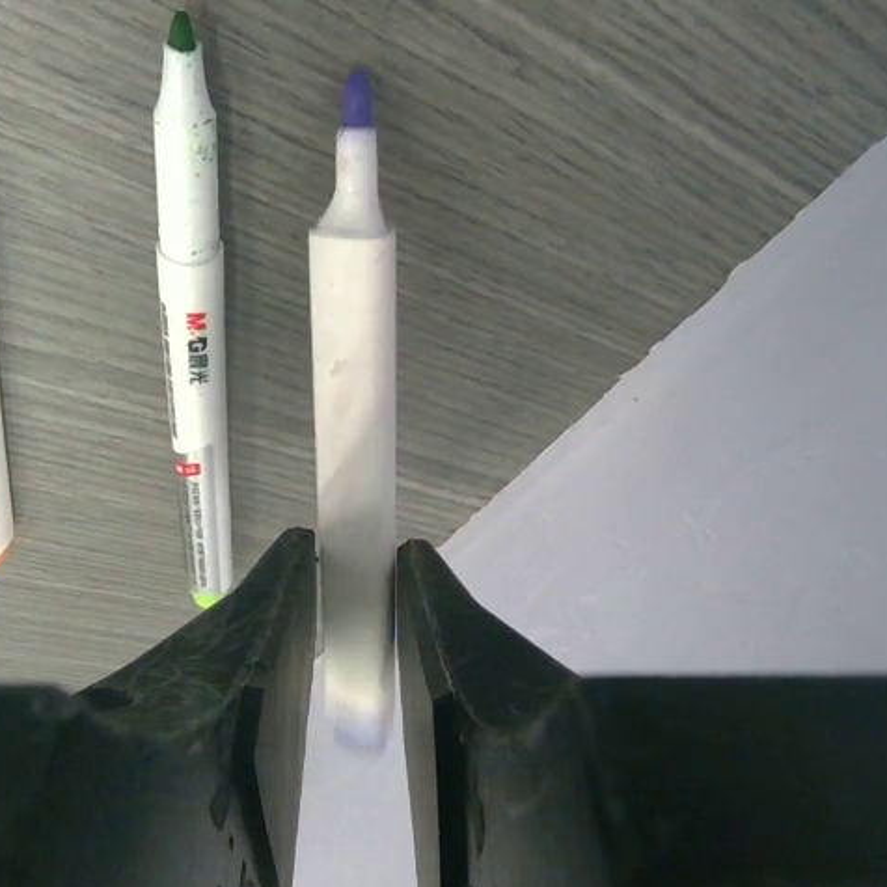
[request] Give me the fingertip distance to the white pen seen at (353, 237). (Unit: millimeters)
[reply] 73 mm
